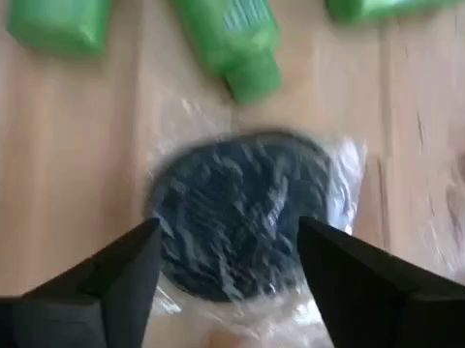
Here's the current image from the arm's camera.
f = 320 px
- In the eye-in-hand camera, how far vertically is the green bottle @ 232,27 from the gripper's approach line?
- 6.7 cm up
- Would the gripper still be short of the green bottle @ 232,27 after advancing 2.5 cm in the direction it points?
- Yes
